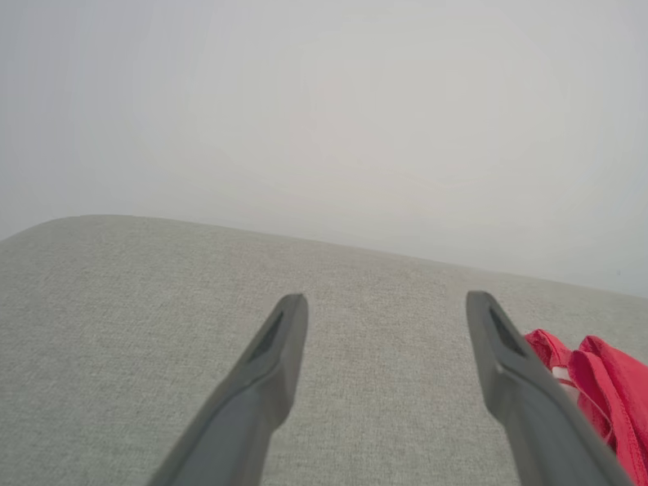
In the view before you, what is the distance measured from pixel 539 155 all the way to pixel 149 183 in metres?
0.63

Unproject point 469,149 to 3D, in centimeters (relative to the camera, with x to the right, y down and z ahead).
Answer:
(23.2, -15.0, 62.0)

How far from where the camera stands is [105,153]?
0.68 metres

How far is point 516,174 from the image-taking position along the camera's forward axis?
2.058 feet

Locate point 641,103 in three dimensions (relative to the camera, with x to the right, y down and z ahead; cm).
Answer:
(49.4, -22.4, 55.7)

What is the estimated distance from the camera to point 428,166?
636 mm

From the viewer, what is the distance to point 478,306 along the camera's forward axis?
0.301 ft

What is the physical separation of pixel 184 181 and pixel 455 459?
0.59 m

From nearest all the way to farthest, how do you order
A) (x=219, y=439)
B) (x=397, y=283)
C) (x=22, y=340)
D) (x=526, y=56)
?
(x=219, y=439), (x=22, y=340), (x=397, y=283), (x=526, y=56)

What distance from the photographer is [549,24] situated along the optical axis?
530mm

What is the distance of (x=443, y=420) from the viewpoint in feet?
0.82

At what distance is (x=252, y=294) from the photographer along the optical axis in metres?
0.36

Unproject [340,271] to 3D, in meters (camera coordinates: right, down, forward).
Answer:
(0.018, 0.030, 0.421)

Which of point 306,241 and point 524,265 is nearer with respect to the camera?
point 306,241

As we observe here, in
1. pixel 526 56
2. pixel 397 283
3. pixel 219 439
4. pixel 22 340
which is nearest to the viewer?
pixel 219 439

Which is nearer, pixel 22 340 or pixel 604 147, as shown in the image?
pixel 22 340

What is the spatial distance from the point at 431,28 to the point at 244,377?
598 millimetres

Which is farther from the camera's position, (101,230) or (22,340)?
(101,230)

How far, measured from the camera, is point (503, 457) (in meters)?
0.23

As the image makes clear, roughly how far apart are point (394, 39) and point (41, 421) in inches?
22.24

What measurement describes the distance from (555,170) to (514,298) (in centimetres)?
32.8

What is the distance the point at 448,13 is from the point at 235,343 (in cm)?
51.4

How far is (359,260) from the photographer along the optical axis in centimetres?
45.2
